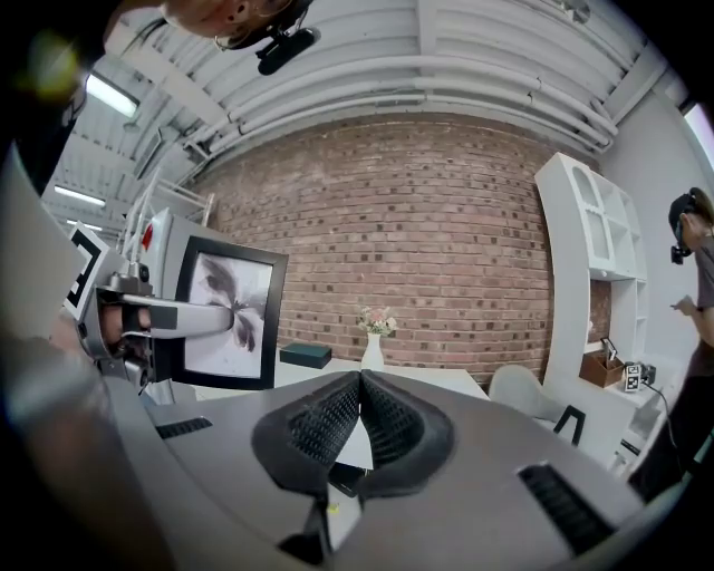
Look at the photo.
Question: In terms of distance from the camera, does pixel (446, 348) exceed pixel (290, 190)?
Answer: No

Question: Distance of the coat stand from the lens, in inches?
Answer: I can't spot any coat stand.

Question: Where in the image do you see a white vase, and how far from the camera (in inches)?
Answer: (373, 352), 28.8 inches

